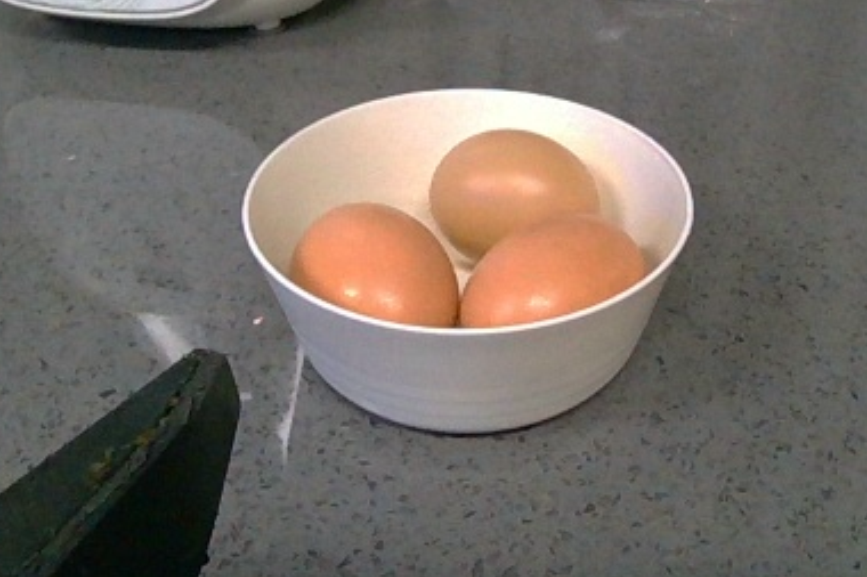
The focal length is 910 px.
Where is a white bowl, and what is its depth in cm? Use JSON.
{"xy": [434, 379], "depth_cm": 20.8}
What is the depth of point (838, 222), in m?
0.321
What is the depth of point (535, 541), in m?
0.207
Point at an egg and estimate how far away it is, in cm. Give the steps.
Location: (363, 256)
Edges: (301, 235), (457, 287)
Size in pixels = √((457 - 301)² + (287 - 235)²) = 164 px
Real size ≈ 4.3 cm
Distance from the camera = focal length · real size / size in pixels = 910 · 4.3 / 164 = 23.9 cm
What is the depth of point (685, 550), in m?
0.205
